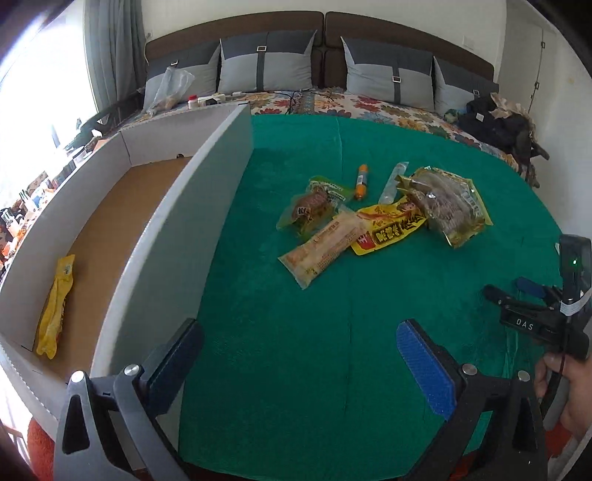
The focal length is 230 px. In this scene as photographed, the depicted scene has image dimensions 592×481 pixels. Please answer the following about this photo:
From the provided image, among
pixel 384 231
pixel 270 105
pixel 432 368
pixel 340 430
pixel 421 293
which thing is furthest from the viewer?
pixel 270 105

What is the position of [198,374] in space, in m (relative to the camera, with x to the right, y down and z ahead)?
(-0.090, 0.107, 0.169)

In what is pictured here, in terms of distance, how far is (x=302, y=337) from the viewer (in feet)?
0.639

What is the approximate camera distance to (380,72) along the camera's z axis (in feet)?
2.934

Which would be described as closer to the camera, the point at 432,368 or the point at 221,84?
the point at 432,368

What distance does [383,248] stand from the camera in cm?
25.9

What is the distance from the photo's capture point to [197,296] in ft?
0.673

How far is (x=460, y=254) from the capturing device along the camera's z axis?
0.255 metres

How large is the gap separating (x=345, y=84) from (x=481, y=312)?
1.380 metres

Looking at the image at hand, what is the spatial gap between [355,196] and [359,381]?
9.45 inches

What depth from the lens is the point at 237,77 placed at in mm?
958

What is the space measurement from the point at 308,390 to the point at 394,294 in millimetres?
129

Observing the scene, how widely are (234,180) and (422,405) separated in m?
0.350

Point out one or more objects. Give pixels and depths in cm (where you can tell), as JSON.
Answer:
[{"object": "small orange tube", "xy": [362, 181], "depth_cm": 32.0}, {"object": "slim clear sachet", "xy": [394, 183]}, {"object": "white-walled cardboard box", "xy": [207, 207], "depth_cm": 21.9}, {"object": "green bedspread", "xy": [296, 333], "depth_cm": 19.7}, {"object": "pale long bar wrapper", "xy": [322, 248], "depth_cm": 23.5}, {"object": "yellow wrapper", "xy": [56, 307]}]

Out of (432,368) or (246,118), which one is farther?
(246,118)

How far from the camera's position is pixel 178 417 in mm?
138

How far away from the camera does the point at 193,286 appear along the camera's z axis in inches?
7.69

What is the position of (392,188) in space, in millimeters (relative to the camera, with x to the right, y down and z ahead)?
(138, -99, 308)
